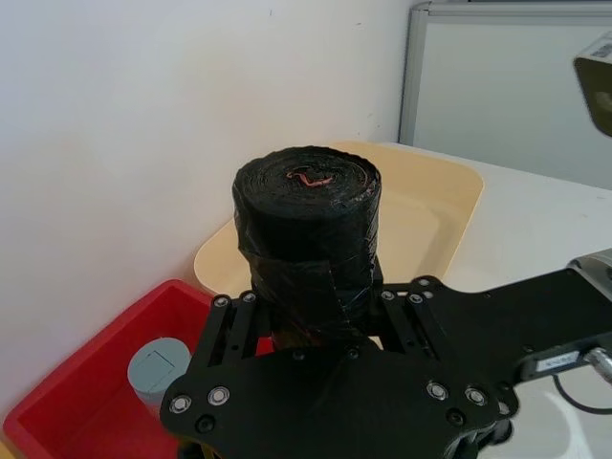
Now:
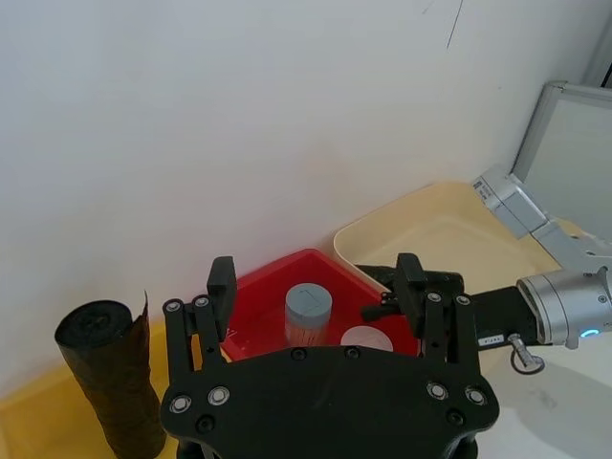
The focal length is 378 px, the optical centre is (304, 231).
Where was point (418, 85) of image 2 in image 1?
[251, 41]
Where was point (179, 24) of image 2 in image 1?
out of view
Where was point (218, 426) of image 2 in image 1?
on the gripper
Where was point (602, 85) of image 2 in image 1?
[469, 1]
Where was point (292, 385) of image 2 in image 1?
on the gripper
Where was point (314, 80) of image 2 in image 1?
[72, 69]
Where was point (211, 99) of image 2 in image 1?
out of view
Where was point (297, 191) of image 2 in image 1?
[117, 221]
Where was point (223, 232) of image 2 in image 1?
[5, 317]
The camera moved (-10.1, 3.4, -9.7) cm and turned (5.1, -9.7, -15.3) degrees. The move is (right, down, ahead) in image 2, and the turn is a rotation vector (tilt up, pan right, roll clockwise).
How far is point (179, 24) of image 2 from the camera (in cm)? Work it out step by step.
Same point in image 1: out of view, so can't triangulate
Depth by eye ≈ 29.1 cm
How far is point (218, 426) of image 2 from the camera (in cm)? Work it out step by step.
Same point in image 1: it moves with the camera, so can't triangulate
Depth by eye ≈ 9.7 cm
